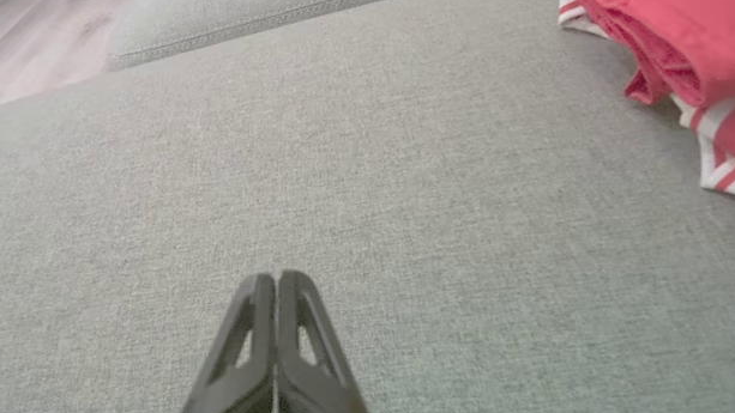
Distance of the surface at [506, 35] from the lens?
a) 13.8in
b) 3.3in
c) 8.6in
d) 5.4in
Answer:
a) 13.8in
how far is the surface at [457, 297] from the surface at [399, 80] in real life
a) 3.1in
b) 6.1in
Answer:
b) 6.1in
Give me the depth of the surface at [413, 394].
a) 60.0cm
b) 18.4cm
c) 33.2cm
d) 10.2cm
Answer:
b) 18.4cm
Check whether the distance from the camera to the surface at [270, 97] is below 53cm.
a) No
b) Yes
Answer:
b) Yes
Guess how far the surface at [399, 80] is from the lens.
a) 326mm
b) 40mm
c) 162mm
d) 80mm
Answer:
a) 326mm
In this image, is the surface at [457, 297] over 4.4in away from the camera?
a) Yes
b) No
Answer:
a) Yes
